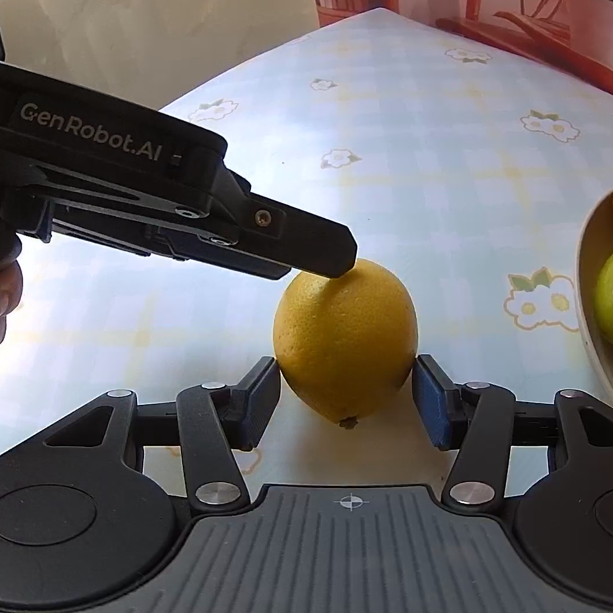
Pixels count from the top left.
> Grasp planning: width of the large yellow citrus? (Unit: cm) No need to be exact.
4 centimeters.
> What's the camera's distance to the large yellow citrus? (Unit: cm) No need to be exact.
12 centimeters.
